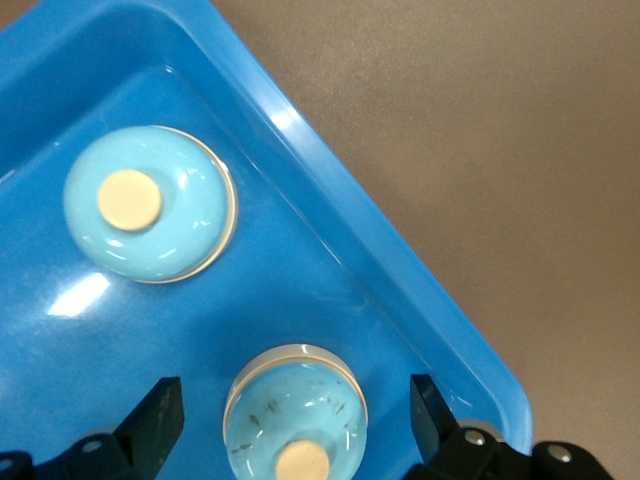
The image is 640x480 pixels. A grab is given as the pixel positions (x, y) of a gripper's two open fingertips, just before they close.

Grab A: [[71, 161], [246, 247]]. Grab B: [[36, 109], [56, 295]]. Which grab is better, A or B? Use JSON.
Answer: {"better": "A", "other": "misses"}

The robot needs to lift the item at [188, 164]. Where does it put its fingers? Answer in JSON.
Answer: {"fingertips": [[149, 302], [172, 102]]}

